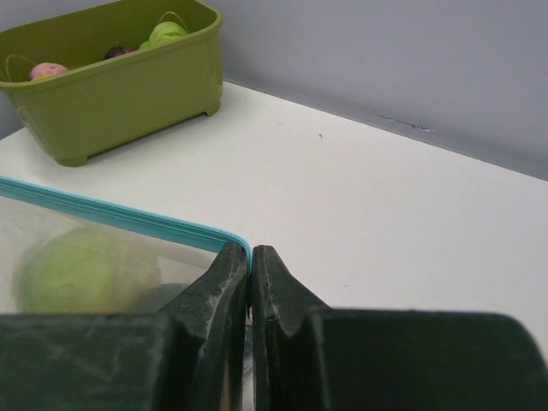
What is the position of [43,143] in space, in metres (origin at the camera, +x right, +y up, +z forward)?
(-0.375, 0.101, 0.579)

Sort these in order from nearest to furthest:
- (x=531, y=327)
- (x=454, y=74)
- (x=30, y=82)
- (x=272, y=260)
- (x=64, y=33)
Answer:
(x=272, y=260)
(x=531, y=327)
(x=30, y=82)
(x=454, y=74)
(x=64, y=33)

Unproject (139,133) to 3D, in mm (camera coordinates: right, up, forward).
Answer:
(-241, 129, 646)

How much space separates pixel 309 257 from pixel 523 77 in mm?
392

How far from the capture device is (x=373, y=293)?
43.8 cm

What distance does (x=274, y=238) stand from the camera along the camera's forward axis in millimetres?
499

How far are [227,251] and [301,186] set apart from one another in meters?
0.443

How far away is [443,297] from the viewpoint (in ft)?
1.412

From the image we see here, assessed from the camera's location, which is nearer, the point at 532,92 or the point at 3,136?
the point at 532,92

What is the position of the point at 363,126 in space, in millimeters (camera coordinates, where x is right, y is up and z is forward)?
(159, 141, 665)

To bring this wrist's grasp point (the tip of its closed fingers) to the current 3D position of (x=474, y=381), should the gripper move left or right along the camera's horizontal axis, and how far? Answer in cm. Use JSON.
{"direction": "right", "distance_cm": 2.6}

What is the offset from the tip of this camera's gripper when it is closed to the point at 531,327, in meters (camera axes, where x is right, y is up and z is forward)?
(0.283, -0.113, 0.254)

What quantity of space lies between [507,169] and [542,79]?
0.132m

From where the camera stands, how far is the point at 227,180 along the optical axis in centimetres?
58.3

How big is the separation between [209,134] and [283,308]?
62.2 centimetres

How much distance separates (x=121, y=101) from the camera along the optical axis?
0.582 meters

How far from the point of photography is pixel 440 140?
63.9cm

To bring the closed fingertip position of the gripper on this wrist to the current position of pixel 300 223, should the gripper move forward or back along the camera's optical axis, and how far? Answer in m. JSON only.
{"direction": "forward", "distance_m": 0.365}

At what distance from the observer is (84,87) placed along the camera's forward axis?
530mm

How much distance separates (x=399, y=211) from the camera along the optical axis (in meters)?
0.524

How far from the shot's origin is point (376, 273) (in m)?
0.456

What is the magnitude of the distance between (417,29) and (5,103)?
30.51 inches

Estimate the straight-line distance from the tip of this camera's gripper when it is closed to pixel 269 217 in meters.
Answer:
0.378

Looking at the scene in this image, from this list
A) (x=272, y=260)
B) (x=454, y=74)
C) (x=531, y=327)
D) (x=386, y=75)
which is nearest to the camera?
(x=272, y=260)

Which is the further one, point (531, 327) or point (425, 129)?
point (425, 129)

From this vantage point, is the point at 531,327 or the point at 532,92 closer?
the point at 531,327

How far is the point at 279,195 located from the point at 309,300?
468 mm
